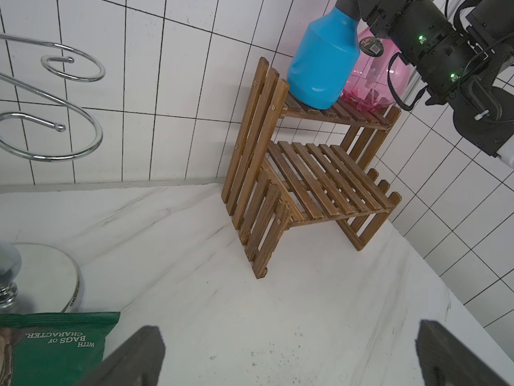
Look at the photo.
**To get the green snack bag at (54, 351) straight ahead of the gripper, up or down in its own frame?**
Down

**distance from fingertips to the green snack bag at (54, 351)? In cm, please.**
30.5 cm

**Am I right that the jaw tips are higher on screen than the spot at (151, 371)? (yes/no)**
Yes

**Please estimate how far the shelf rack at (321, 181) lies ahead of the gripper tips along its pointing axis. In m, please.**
0.392 m

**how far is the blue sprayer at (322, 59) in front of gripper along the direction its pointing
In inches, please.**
14.0 in

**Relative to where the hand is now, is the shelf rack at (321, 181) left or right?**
Right

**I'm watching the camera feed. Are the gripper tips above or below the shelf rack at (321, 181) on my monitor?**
Below

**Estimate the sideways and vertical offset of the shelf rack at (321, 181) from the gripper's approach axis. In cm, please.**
8.3 cm right, then 13.3 cm down

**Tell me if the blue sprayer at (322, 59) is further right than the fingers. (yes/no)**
Yes

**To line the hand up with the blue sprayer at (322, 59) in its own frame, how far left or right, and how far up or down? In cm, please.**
6.4 cm right, then 6.9 cm up

